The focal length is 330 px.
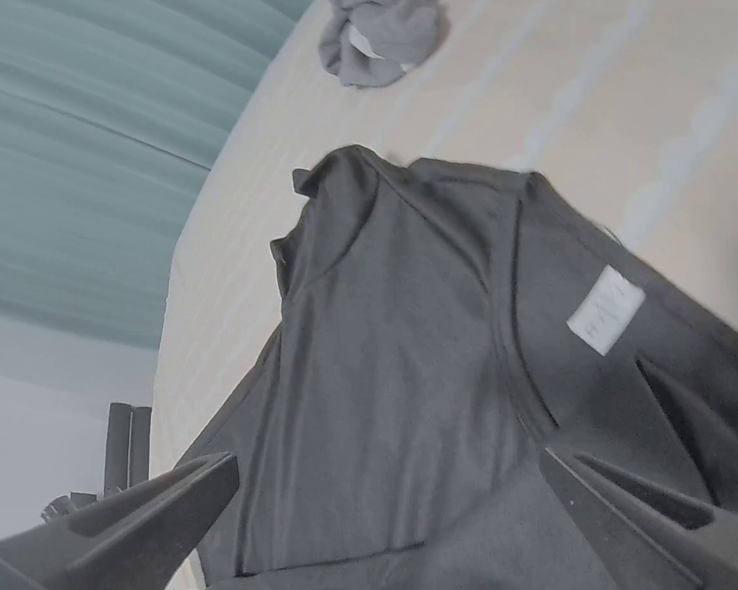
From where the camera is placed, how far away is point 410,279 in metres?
0.213

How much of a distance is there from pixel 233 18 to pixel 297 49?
683 millimetres

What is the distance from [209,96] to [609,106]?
1.582 m

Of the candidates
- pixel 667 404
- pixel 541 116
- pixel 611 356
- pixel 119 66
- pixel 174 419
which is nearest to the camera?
pixel 667 404

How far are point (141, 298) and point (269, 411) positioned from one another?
7.227ft

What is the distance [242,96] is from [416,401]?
5.114ft

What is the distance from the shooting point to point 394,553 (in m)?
0.161

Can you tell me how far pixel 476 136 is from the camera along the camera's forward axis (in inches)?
8.04

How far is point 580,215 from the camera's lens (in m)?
0.140

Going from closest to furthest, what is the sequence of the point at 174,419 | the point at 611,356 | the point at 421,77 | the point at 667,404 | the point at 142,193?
the point at 667,404, the point at 611,356, the point at 421,77, the point at 174,419, the point at 142,193

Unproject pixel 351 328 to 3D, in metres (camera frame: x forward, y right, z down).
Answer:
(0.246, -0.013, 0.025)

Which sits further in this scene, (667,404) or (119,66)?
(119,66)

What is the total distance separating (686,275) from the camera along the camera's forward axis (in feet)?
0.329

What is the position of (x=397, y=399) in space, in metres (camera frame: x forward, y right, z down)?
(0.197, 0.017, 0.064)

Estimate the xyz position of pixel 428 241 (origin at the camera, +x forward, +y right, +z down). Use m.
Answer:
(0.208, 0.038, -0.034)

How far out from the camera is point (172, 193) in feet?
5.000

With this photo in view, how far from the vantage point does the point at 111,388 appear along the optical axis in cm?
193.9

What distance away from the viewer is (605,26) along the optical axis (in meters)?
0.140

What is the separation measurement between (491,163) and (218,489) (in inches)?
8.33

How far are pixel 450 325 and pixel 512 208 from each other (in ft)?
0.241

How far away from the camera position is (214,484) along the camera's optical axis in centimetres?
7.9

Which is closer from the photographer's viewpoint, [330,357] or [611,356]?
[611,356]

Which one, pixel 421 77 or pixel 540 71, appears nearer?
pixel 540 71
